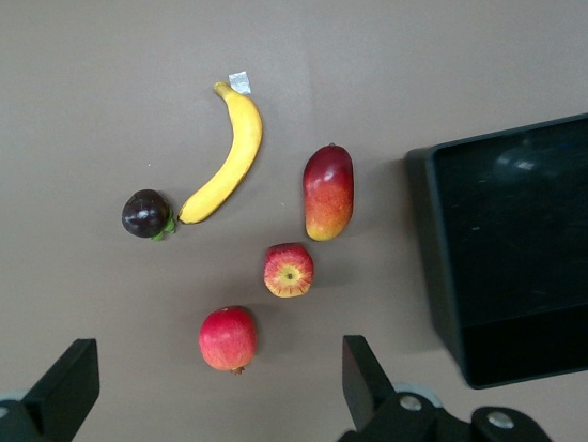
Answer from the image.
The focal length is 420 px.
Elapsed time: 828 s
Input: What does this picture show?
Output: It shows several pieces of fruit, including a banana, and a small dark purple item with green leaves lying on a plain grey-brown surface next to a black bin.
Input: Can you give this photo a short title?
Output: Fruit beside a black bin
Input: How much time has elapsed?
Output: 828 s
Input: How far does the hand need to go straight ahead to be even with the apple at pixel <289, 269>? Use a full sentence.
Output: The remaining forward travel before the fingers are even with the apple at pixel <289, 269> is 34.3 centimetres.
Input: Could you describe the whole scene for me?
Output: A yellow banana, a red and yellow mango, an apple, a round red fruit and a dark purple item with green leaves are spread out on a plain grey-brown surface. An open black bin sits on the right, and black gripper parts poke in along the bottom edge. A small piece of silvery tape is stuck to the surface near the top of the banana.
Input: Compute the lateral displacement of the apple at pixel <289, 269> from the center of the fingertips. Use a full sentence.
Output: Lining my fingers up with the apple at pixel <289, 269> takes a sideways move of 5.9 centimetres right.
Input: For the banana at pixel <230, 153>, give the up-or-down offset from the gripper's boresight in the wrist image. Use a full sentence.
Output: In the gripper's frame, the banana at pixel <230, 153> sits relative to its pointing line, up or down, at 7.6 centimetres up.
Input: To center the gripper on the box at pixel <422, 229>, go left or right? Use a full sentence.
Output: Aligning the TCP with the box at pixel <422, 229> requires a shift to the right.
